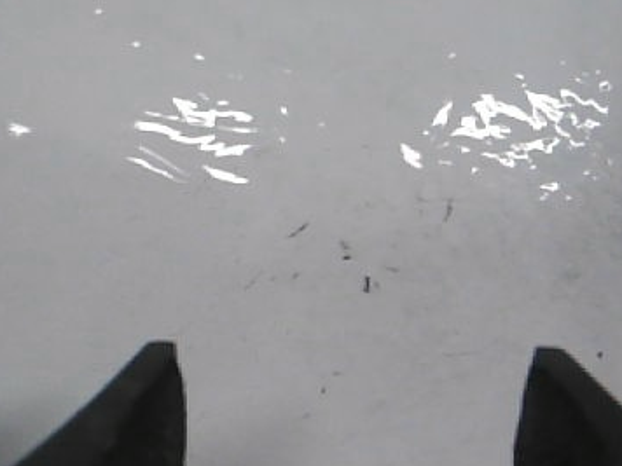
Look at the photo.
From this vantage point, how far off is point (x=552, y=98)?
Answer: 205 millimeters
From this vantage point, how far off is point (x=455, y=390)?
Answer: 214 millimeters
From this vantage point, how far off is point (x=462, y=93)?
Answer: 194 millimeters
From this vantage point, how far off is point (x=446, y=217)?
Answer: 201 millimeters
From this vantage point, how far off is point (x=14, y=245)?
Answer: 163 millimeters
